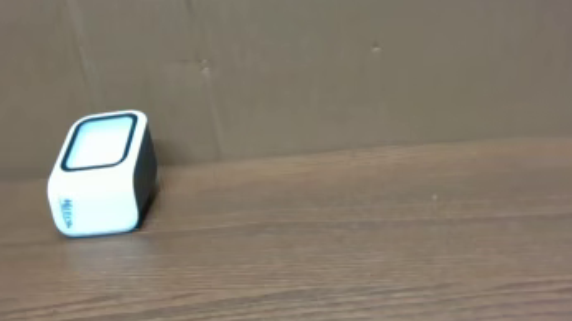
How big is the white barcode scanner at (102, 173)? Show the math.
Real size ≈ 11.4 cm
Opposite edges: (49, 179), (158, 167)
Size in pixels = √((158 - 49)² + (179 - 167)²) = 110 px
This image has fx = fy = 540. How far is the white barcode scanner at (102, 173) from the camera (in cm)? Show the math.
Distance from the camera = focal length × real size / size in pixels = 540 × 11.4 / 110 = 56.0 cm
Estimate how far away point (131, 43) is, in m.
0.63
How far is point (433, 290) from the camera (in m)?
0.39
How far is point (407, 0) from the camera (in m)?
0.56
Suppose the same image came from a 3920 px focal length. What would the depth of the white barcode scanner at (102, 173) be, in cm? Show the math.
Distance from the camera = focal length × real size / size in pixels = 3920 × 11.4 / 110 = 406.3 cm
